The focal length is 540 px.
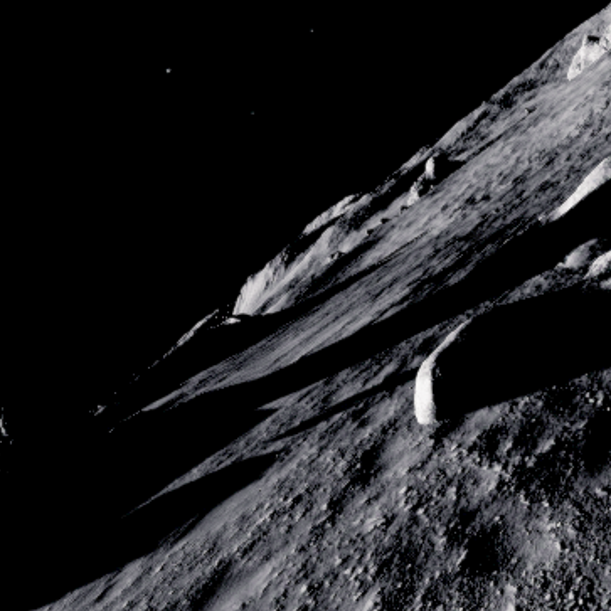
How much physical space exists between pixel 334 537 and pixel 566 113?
2428 inches

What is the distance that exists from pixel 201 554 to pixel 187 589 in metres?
0.73

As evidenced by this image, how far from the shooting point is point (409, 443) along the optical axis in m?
5.65

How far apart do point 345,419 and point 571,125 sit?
148ft

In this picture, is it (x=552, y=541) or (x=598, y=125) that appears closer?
(x=552, y=541)

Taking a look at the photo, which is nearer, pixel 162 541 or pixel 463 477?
pixel 463 477

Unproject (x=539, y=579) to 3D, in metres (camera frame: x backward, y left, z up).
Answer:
(-2.72, -1.31, -1.53)

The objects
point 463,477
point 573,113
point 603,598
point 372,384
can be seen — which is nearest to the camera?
point 603,598

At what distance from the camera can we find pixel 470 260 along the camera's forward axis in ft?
55.6

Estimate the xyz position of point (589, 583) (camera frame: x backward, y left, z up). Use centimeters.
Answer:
(-249, -147, -143)

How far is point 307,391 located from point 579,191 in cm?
726

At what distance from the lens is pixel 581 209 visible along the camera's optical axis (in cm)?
1055

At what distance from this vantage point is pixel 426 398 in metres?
5.71

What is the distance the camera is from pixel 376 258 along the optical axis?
200 feet

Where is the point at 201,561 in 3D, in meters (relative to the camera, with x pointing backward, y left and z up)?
(-6.05, 1.19, -2.98)

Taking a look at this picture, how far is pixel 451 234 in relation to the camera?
31.6 meters

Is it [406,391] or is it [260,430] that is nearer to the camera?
[406,391]

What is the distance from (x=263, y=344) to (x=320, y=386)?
2412 centimetres

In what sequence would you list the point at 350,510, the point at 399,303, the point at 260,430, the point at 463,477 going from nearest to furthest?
the point at 463,477 → the point at 350,510 → the point at 260,430 → the point at 399,303

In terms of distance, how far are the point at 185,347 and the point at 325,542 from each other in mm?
52365

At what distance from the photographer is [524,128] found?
79.6m

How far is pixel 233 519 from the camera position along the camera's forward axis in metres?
6.74

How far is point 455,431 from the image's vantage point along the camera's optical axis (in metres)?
5.24
